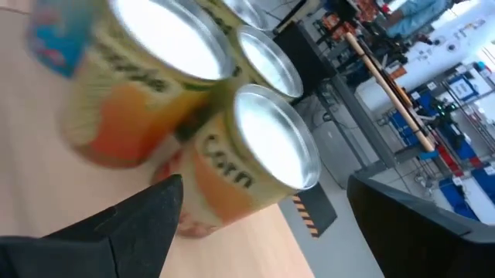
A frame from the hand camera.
For the jaws to reach the corn can at (263, 154), they need to travel 0 cm to the left, 0 cm up and 2 cm forward.
